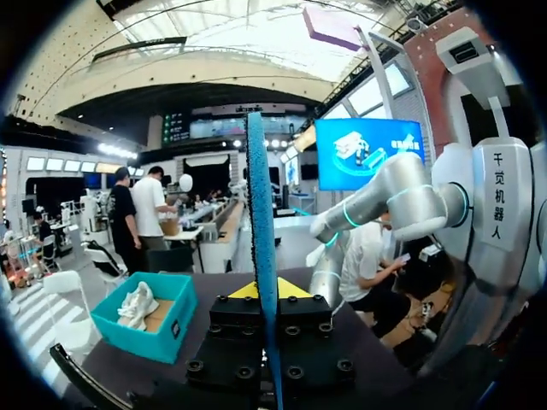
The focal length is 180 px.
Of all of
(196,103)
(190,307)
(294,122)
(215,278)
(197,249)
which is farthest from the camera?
(294,122)

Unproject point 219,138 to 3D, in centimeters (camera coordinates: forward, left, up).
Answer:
(567.0, 179.2, 239.9)

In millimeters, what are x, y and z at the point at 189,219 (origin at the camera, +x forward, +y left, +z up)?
(2554, 1254, -153)

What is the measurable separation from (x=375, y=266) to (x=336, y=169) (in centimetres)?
88.0

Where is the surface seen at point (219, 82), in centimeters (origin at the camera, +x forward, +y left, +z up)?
(424.2, 155.8, 375.8)

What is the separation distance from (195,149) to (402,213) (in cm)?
633.1

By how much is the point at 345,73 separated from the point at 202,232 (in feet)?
17.76

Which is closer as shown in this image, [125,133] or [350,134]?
[350,134]

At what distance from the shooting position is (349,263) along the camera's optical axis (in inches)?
39.29

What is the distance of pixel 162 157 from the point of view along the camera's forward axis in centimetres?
530.6

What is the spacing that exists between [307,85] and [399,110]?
12.710ft

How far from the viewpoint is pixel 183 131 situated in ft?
17.28

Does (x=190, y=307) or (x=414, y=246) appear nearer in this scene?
(x=190, y=307)

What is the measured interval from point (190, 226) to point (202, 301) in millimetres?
1756

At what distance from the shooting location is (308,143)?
231.47 inches

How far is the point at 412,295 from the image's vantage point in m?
1.46

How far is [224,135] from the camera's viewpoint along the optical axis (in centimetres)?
569.8

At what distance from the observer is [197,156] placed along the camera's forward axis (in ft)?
18.32

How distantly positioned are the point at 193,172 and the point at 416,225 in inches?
244.67

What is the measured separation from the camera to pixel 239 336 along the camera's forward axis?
65 millimetres

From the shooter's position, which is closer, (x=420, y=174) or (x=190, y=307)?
(x=420, y=174)

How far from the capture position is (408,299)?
85.3cm

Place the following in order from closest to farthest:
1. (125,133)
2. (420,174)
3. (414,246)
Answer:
(420,174) → (414,246) → (125,133)
